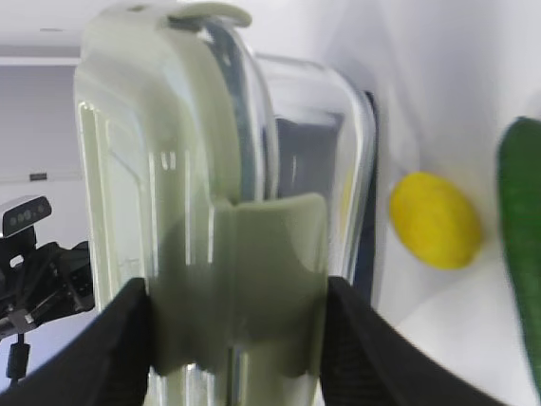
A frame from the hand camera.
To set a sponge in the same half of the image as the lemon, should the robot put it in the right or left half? Right.
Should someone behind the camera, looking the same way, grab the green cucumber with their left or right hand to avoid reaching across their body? Right.
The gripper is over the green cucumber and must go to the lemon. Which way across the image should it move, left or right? Left.
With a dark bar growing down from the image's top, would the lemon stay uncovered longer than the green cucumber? Yes.
